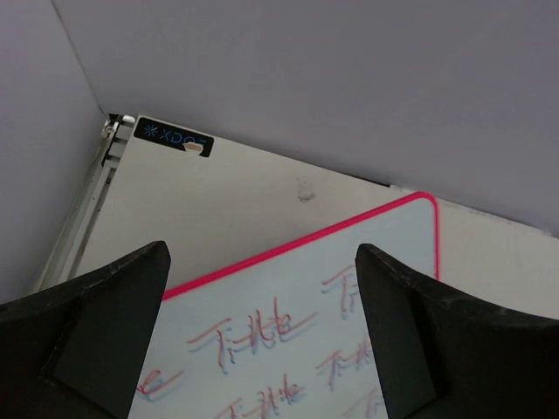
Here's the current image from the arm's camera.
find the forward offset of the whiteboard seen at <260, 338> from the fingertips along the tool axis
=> ~2.1 cm.
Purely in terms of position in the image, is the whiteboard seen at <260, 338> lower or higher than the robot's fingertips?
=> Lower.
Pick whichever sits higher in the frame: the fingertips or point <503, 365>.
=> The fingertips.
